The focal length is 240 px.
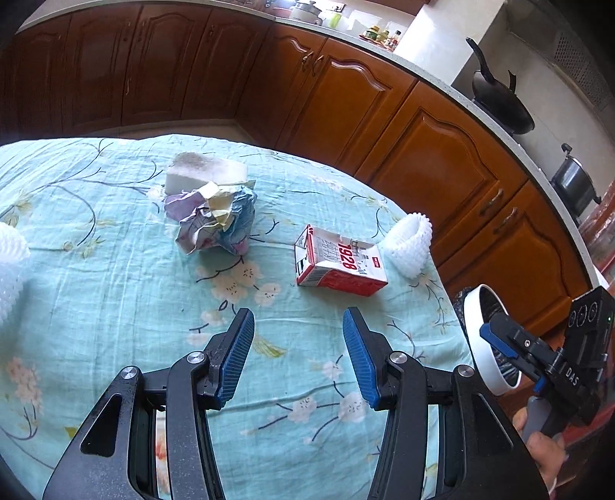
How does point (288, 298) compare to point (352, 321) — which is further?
point (288, 298)

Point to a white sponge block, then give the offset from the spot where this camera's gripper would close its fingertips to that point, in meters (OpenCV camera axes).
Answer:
(204, 173), offset (-0.086, -0.109, 0.072)

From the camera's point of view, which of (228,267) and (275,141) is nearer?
(228,267)

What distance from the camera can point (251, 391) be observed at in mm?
137

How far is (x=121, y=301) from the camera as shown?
13.3cm

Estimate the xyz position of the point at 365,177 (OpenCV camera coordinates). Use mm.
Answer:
(259, -276, 823)

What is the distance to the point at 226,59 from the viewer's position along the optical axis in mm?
923

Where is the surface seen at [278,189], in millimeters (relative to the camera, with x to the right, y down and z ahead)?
(-21, -78, 283)

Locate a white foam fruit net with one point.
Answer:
(409,244)

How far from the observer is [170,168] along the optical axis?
19.1 cm

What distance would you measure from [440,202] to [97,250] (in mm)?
809

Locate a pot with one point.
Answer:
(575, 185)

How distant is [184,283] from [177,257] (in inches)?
0.95

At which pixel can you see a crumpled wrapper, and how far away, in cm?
[213, 219], 16.6 cm

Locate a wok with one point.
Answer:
(500, 100)

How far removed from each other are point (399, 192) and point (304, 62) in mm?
724

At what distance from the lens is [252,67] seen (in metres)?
1.046

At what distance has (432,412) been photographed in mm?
173

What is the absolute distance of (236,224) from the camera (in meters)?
0.179

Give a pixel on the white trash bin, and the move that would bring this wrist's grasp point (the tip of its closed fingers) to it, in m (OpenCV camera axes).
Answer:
(471, 331), offset (0.250, 0.077, 0.125)

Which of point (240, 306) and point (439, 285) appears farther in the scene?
point (439, 285)

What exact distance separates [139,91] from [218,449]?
136.6 cm

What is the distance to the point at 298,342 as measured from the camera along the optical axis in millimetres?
174
